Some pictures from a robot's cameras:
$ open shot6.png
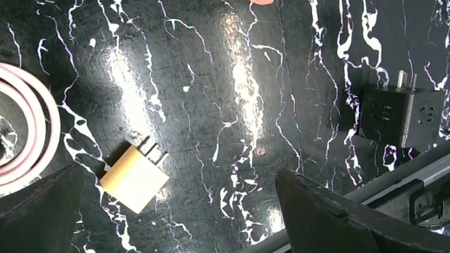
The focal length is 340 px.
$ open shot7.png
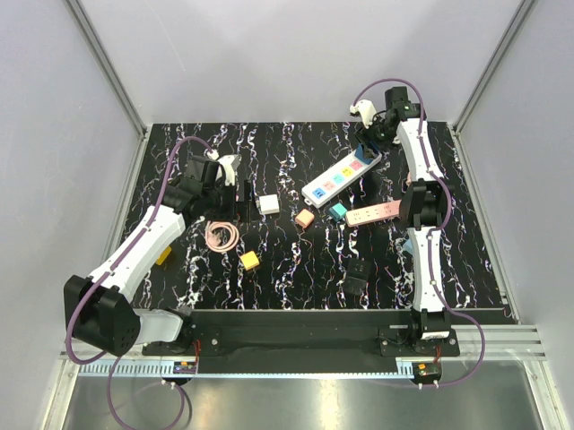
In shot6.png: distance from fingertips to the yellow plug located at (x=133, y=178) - 13.9 centimeters
